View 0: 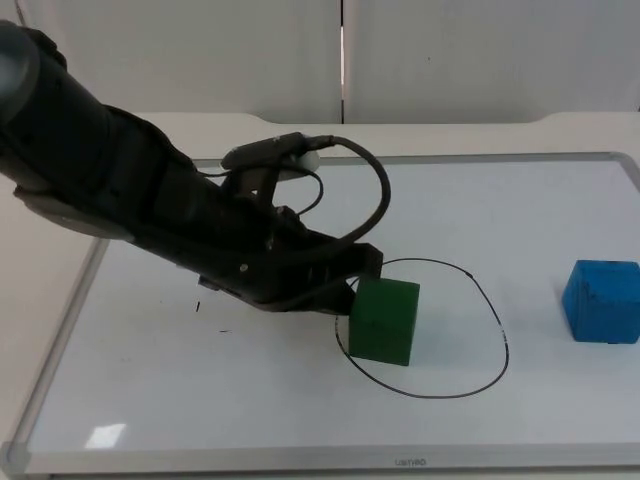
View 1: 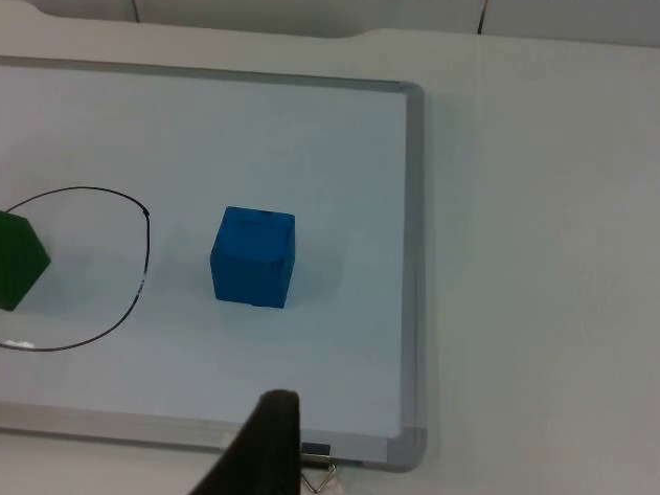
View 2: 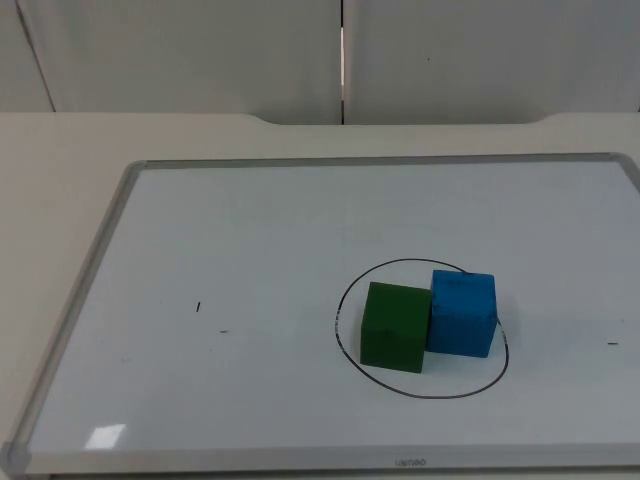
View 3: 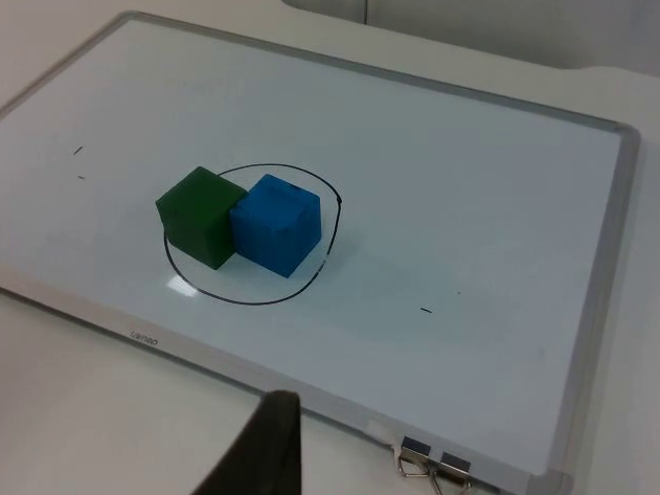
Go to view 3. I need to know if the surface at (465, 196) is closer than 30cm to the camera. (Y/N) N
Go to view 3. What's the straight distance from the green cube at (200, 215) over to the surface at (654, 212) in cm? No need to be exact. The distance is about 37cm.
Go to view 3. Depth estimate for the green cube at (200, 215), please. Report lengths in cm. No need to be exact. Approximately 47cm.
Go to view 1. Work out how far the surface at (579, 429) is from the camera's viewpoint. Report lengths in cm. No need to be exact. It's roughly 40cm from the lens.
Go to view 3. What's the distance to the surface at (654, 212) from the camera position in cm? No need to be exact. The depth is 53cm.
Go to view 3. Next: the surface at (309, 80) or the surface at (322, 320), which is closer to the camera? The surface at (322, 320) sits closer.
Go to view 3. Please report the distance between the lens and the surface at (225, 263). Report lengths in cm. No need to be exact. Roughly 50cm from the viewpoint.
